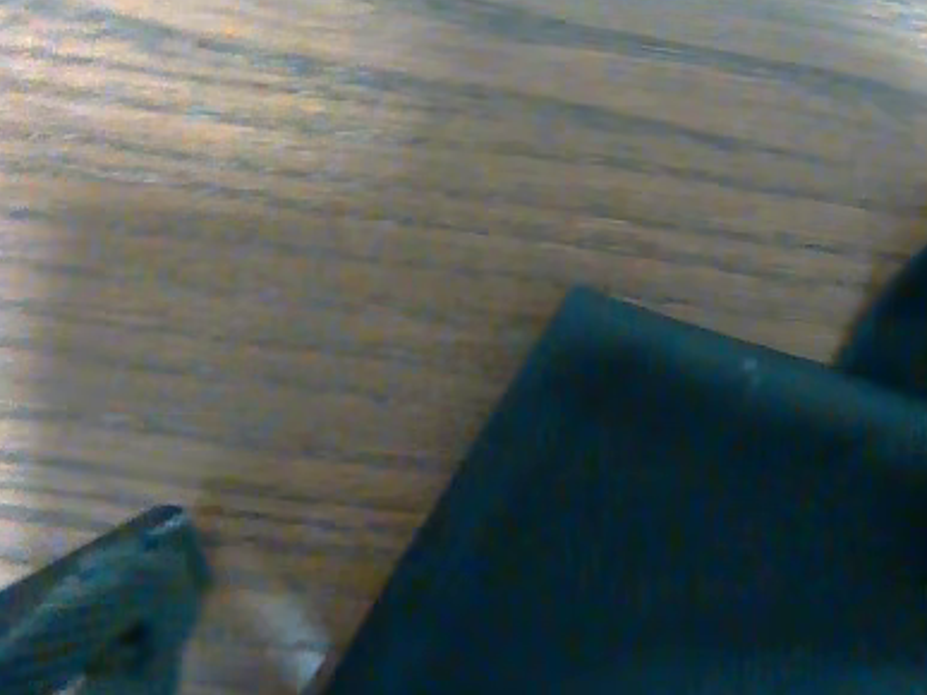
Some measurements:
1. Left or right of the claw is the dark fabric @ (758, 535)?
right
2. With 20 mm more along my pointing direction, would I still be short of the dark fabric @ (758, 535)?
no
